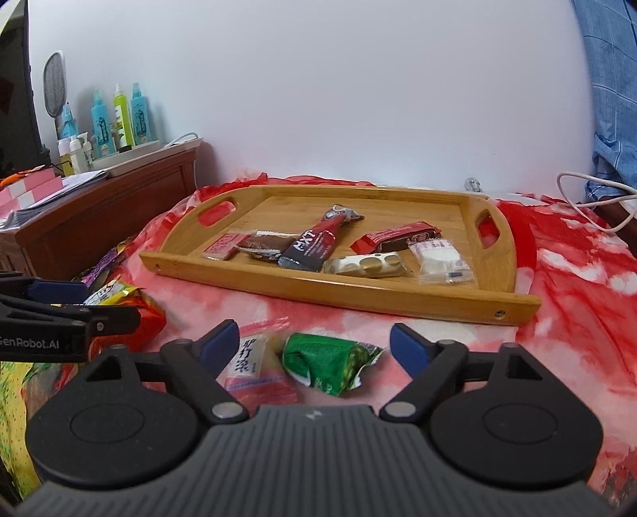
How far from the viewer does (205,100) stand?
640 mm

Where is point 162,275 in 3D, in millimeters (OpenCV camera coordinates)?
(-165, 24, 290)

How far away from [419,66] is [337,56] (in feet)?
0.56

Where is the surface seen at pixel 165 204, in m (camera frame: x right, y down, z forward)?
(-0.320, -0.107, 0.572)

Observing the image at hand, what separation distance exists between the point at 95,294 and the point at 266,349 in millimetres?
206

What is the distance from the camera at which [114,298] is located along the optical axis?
0.21 m

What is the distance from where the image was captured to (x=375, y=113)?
1.820 feet

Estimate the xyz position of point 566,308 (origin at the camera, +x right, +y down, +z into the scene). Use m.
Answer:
(0.208, 0.045, 0.177)

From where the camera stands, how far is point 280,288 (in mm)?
232

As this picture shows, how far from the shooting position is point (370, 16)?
1.475 feet

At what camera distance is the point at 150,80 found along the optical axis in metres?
0.64

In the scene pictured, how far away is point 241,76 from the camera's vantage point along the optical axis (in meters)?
0.59

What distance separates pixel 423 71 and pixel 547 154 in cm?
31.9

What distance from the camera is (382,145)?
58.4 cm

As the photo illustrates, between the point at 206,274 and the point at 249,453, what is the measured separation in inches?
9.08

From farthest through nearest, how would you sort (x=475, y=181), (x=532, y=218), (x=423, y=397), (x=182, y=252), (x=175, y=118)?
1. (x=175, y=118)
2. (x=475, y=181)
3. (x=532, y=218)
4. (x=182, y=252)
5. (x=423, y=397)

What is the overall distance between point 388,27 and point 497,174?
14.93 inches

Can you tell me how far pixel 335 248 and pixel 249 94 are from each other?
51.2 cm

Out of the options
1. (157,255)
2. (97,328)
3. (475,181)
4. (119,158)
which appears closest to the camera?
(97,328)

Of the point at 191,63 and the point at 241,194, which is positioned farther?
the point at 191,63

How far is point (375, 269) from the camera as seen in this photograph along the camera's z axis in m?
0.23

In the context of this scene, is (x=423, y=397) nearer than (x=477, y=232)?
Yes

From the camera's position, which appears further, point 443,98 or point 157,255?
point 443,98
